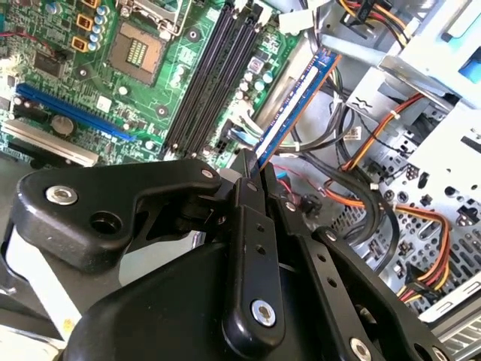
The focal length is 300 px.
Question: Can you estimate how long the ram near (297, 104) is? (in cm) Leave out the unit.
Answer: 6.1

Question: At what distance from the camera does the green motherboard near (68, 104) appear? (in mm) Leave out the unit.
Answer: 279

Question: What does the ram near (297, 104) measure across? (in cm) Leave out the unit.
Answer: 1.0

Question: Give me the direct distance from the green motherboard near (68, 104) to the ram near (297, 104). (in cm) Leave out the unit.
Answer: 23.4

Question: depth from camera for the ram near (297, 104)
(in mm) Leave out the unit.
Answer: 147

